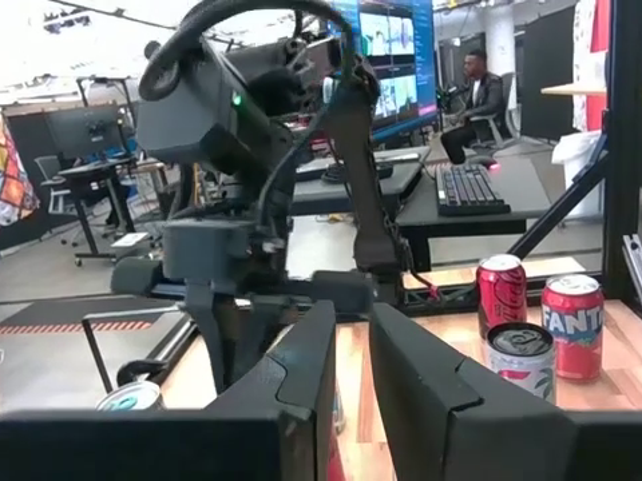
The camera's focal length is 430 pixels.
pixel (286, 302) further from lens than pixel (150, 396)

no

pixel (323, 197) further from lens than pixel (18, 32)

no

pixel (43, 239) further from lens than pixel (257, 181)

yes

